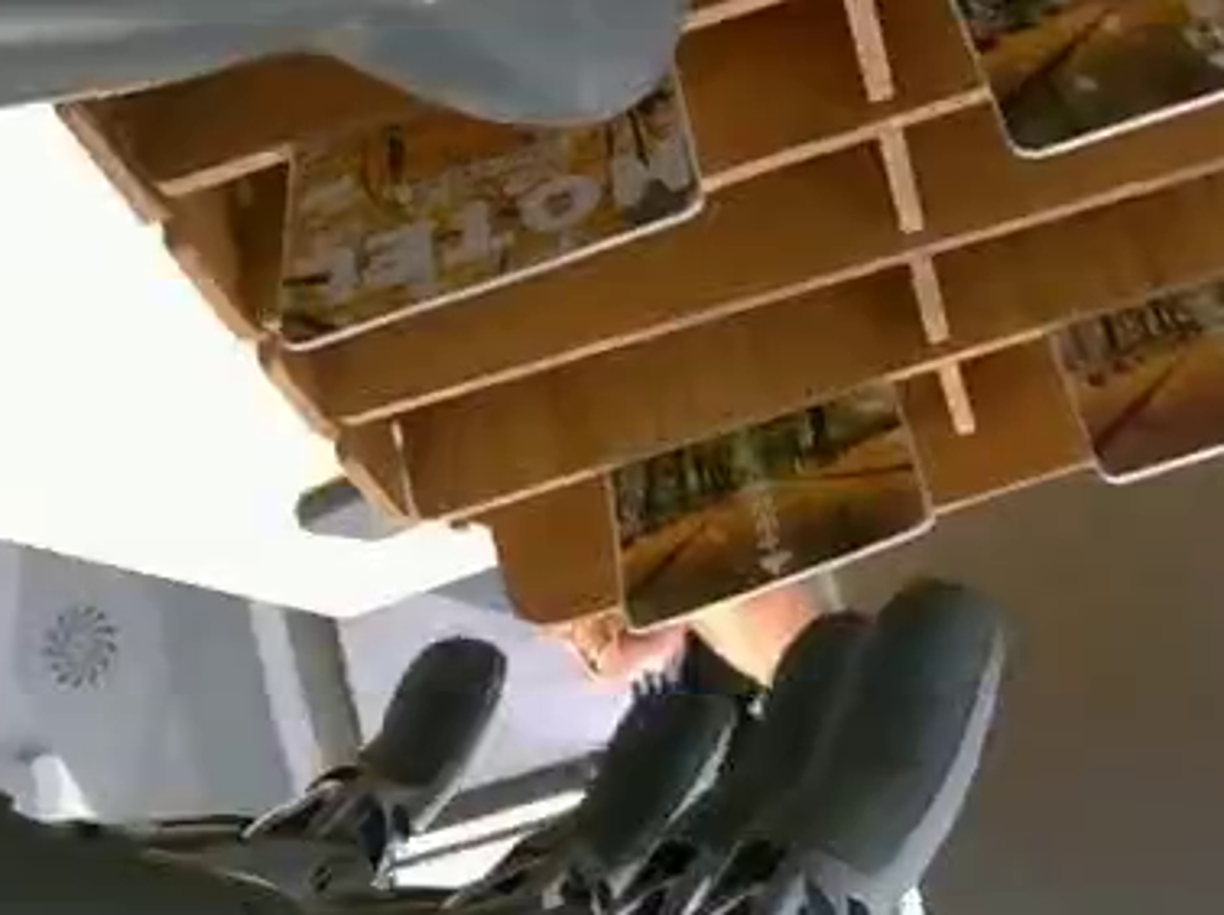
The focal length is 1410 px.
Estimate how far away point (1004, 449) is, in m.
0.266
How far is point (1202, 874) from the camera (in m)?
0.345
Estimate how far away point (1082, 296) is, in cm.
23.9
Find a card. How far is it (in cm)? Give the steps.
Pixel: (784, 494)
Opposite edges: (617, 553), (917, 457)
Size in pixels = sqrt((917 - 617)^2 + (553 - 457)^2) = 315 px
Actual size ≈ 5.5 cm
Depth = focal length * actual size / size in pixels = 1410 * 5.5 / 315 = 24.6 cm
